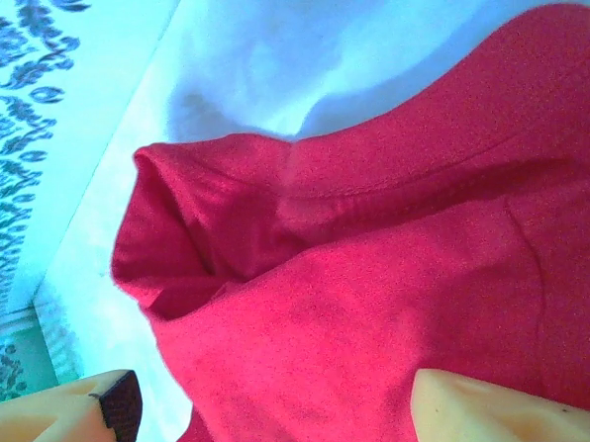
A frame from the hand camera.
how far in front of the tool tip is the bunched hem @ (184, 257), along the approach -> Looks like 2.8 inches.
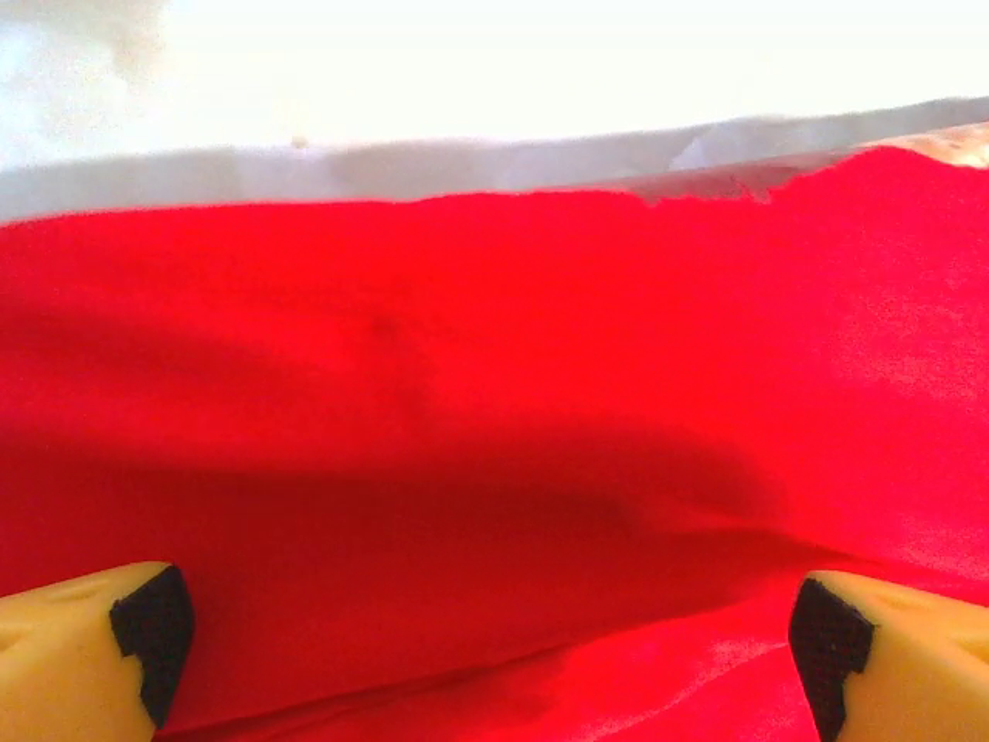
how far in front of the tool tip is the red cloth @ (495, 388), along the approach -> Looks like 1.2 inches.
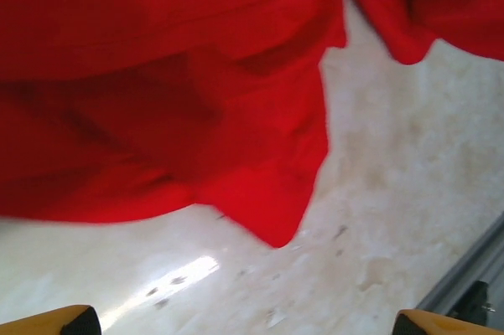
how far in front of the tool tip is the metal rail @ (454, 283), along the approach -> Looks like 9.2 inches.
